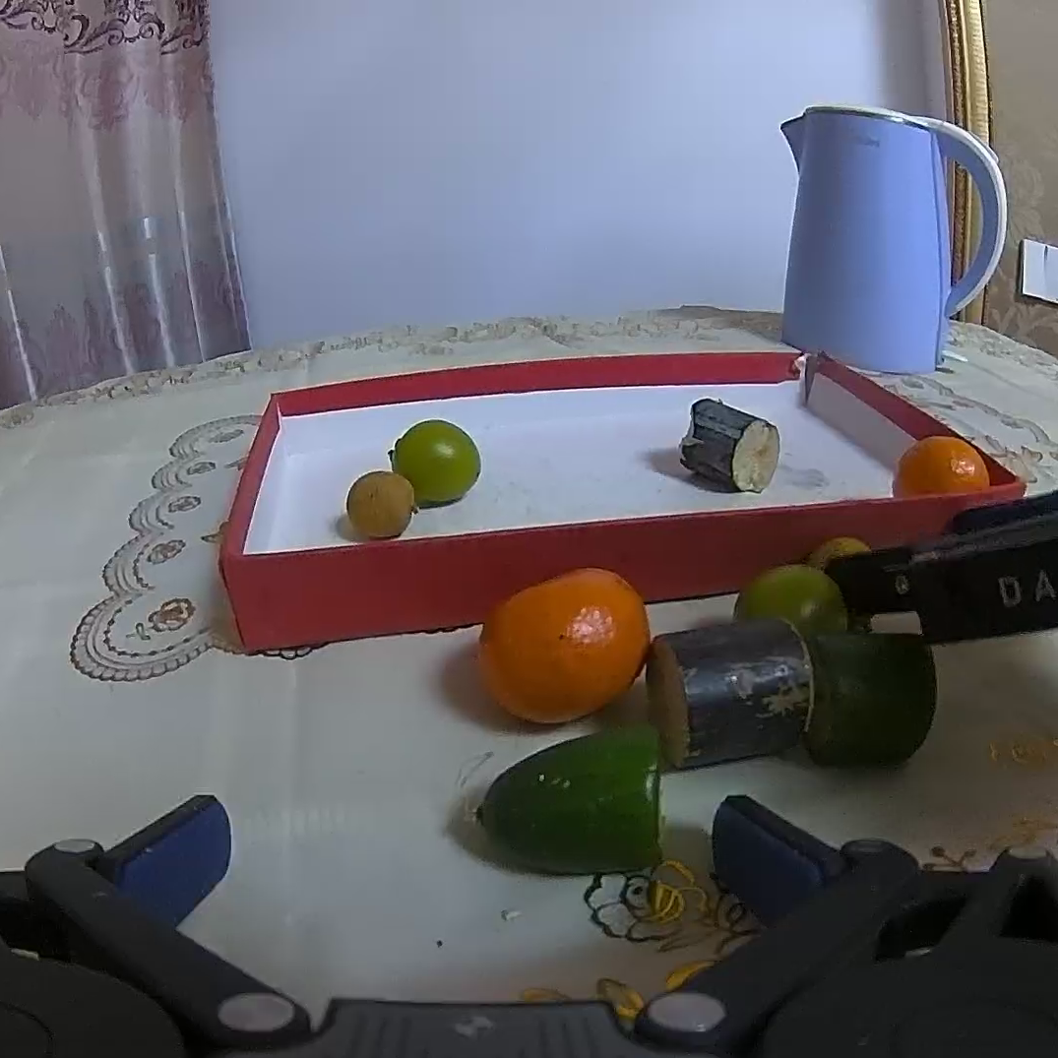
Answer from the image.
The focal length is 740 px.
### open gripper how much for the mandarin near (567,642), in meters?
Approx. 0.044 meters

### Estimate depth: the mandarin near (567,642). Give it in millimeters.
Approx. 175 millimeters

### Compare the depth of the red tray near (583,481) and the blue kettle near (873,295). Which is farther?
The blue kettle

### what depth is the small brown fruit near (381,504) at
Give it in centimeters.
Approx. 27.3 centimeters

